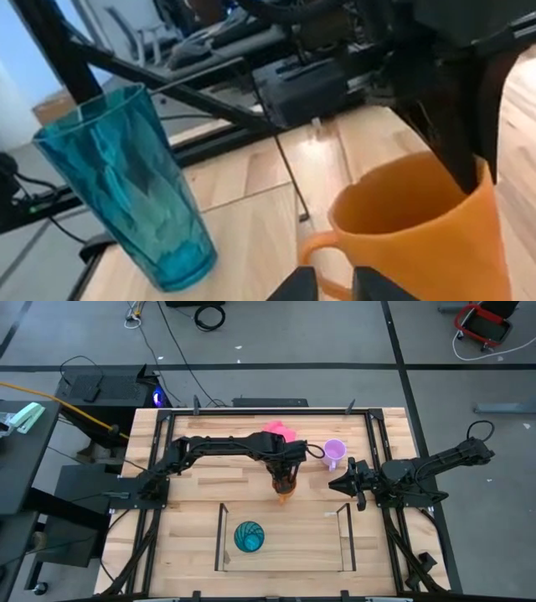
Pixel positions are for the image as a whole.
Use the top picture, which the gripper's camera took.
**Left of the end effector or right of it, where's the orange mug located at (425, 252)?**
right

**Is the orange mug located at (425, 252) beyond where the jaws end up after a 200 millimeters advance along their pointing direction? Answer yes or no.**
No.

